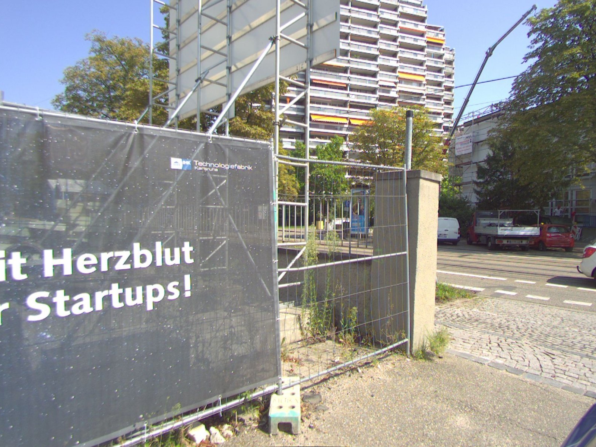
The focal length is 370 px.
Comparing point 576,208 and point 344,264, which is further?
point 576,208

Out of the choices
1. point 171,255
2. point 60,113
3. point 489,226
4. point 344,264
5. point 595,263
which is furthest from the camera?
point 489,226

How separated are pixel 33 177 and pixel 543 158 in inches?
1025

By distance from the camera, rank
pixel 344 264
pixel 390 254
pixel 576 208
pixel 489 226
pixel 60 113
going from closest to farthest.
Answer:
pixel 60 113
pixel 390 254
pixel 344 264
pixel 489 226
pixel 576 208

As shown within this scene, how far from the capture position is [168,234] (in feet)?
7.74

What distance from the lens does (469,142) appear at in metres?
37.7

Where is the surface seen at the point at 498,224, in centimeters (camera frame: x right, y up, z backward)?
(1110, -4, -2008)

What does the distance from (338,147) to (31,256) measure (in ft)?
168

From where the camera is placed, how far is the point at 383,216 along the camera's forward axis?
427cm

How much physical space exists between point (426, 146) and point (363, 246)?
2540 centimetres

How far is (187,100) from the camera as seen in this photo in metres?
2.40

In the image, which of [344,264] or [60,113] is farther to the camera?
[344,264]

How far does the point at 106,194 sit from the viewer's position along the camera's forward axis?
2.16 meters

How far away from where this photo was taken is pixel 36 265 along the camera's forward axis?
192 cm

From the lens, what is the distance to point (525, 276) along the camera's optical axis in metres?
10.4

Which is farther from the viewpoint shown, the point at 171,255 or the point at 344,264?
the point at 344,264

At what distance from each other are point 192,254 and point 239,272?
4224mm

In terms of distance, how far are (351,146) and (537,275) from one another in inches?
787

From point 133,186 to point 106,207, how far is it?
191 millimetres

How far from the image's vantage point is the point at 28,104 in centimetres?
198

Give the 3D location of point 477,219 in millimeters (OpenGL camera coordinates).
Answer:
(11335, 242, -22964)

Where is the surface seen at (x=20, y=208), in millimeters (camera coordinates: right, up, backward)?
(-1406, 73, -1920)

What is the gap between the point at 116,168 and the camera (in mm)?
2184
